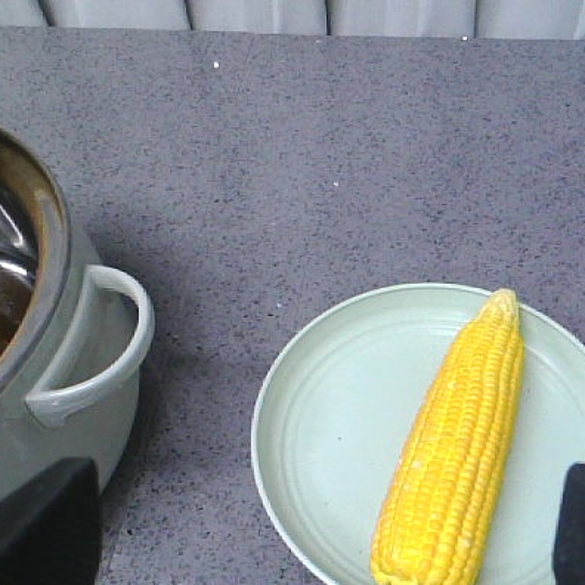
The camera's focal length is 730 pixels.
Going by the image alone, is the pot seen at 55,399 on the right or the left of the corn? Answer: Left.
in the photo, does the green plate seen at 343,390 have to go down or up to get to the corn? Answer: Down.
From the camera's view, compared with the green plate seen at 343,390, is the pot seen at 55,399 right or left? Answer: Left.
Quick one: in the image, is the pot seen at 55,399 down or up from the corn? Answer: Up.
